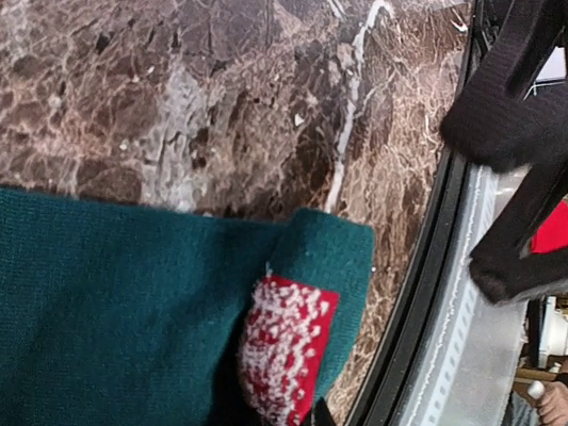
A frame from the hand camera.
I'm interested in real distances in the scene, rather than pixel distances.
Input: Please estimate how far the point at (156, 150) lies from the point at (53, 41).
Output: 3.6 cm
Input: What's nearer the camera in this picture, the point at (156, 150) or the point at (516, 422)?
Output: The point at (156, 150)
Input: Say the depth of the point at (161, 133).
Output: 8.3 cm
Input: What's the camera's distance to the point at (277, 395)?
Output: 7.6 cm
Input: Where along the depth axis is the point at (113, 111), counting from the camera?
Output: 7.4 cm
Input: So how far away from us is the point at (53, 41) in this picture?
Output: 6.3 cm
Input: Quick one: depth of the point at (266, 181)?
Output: 10.8 cm
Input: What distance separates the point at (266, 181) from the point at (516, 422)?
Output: 99.4 cm
